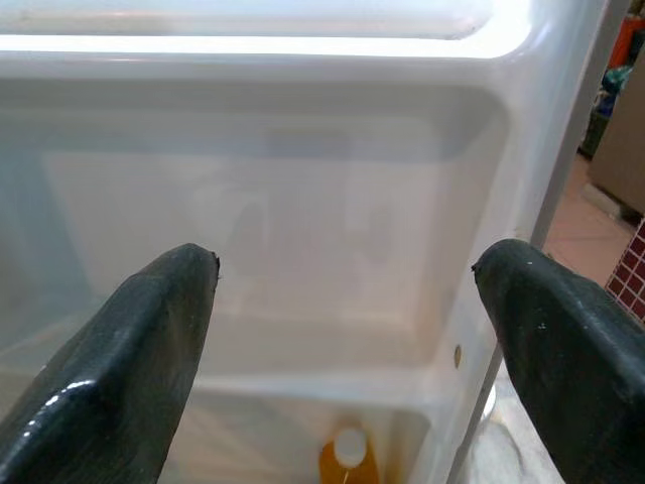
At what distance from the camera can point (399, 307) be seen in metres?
0.290

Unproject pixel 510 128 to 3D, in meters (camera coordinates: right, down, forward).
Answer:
(0.074, -0.043, 0.160)

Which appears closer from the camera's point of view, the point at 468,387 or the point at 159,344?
the point at 159,344

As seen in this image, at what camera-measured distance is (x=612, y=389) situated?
0.193 feet

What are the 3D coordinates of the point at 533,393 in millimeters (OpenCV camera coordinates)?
(41, 30, 78)

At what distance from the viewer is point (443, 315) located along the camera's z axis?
0.839ft

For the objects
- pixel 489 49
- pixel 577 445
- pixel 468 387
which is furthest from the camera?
pixel 468 387

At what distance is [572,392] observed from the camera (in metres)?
0.067

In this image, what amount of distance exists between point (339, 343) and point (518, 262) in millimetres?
224

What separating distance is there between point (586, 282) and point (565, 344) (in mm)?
14

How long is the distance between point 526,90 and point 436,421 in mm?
222

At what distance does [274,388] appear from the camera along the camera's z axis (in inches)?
11.53

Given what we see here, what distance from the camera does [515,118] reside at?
156mm

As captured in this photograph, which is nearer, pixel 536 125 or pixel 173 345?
pixel 173 345

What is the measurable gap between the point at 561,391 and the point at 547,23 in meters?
0.122

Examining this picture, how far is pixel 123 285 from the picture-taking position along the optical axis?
74mm

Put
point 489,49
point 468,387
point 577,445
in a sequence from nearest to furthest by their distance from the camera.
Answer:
point 577,445, point 489,49, point 468,387

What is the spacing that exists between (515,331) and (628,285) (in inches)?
56.17

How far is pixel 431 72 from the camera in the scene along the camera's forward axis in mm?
145

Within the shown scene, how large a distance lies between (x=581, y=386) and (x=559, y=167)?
11.4 cm

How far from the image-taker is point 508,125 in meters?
0.160

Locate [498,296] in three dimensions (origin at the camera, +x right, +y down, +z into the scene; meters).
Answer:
(0.040, 0.013, 0.092)
